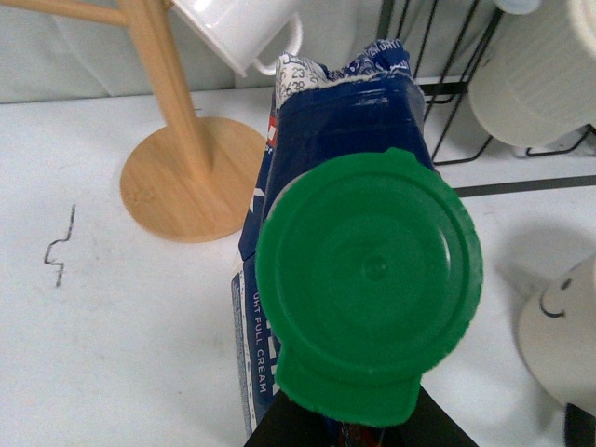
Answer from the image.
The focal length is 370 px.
**Do you think the spot at (554, 112) or the green cap at (368, 280) is closer to the camera? Tell me briefly.**
The green cap at (368, 280) sits closer.

**Do you think the wooden mug tree at (182, 178) or the spot at (225, 396) is closer to the camera? Tell me briefly.**
The spot at (225, 396) sits closer.

**Do you think the spot at (213, 384) or the spot at (371, 226) is closer to the camera? Tell me briefly.**
The spot at (371, 226) sits closer.

**Do you think the spot at (525, 112) or the spot at (49, 191) is closer to the camera? Tell me briefly.**
The spot at (525, 112) sits closer.

**The spot at (483, 431) closer than 30 centimeters to the lens? Write 1 for yes and 0 for no.**
1

